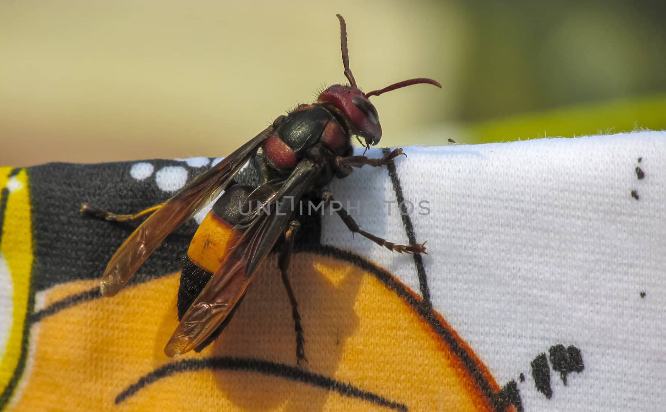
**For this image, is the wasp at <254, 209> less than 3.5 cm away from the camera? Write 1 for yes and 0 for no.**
0

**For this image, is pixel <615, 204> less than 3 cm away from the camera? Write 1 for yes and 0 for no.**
0

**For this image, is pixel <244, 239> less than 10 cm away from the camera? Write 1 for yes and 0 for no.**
1

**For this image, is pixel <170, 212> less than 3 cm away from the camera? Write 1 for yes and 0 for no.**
0

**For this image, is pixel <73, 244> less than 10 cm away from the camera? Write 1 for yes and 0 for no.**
1

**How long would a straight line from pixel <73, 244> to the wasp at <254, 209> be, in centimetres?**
About 1.6 cm

